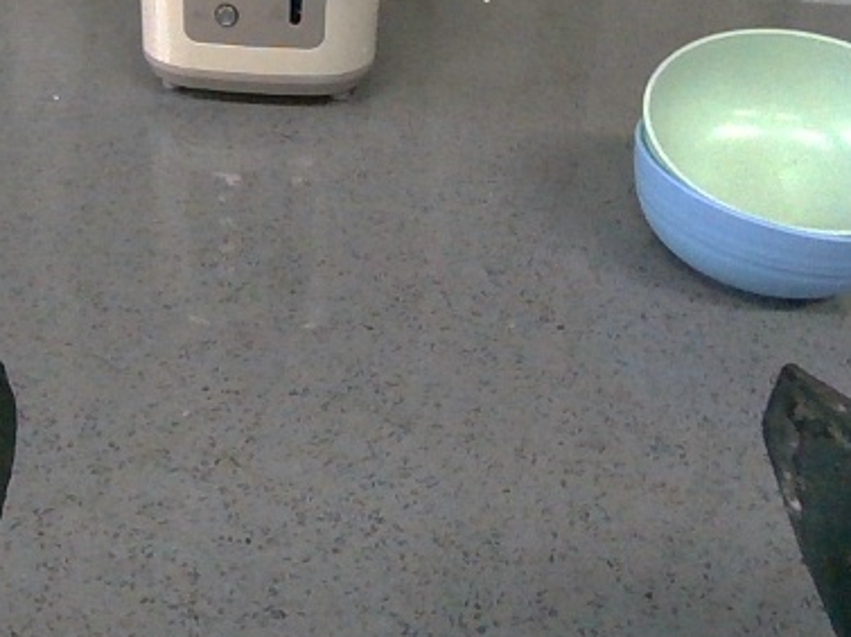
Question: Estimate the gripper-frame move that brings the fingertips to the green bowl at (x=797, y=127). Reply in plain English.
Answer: Go 25.2 cm right, 12.7 cm down and 34.5 cm forward.

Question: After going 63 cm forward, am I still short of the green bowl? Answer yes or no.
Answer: no

